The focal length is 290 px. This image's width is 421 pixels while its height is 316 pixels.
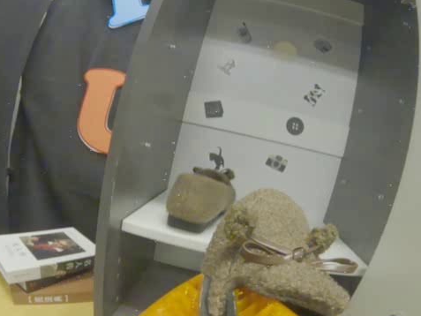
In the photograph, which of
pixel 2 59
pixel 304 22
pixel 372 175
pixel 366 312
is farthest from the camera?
pixel 2 59

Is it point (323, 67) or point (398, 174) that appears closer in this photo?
point (398, 174)

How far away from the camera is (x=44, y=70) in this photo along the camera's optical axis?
33.77 inches

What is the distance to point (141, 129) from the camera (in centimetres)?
37.0

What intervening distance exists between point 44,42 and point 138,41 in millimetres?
845

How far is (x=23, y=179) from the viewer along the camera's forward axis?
2.828 feet

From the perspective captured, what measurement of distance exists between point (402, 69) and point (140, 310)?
1.966 ft

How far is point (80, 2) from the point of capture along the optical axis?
34.08 inches

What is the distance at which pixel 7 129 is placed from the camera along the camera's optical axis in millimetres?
839

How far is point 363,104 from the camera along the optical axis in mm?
498

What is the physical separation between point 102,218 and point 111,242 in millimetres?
45

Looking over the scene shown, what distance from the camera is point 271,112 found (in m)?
0.593

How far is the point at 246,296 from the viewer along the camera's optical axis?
0.117 metres

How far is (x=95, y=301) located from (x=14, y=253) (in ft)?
0.990

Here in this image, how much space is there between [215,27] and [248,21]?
0.077 meters

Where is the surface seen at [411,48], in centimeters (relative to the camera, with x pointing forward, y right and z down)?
(30.5, 28.0, -18.0)

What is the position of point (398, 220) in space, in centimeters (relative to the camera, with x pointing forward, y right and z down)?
(27.8, 21.8, 8.0)

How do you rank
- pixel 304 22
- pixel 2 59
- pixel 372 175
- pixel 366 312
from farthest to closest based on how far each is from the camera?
1. pixel 2 59
2. pixel 304 22
3. pixel 372 175
4. pixel 366 312

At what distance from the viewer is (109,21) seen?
85.6 centimetres

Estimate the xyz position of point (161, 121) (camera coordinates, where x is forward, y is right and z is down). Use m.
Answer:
(0.449, -0.078, -0.067)

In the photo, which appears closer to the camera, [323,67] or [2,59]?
[323,67]

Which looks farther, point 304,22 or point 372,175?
point 304,22

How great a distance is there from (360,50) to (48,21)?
105.8 cm
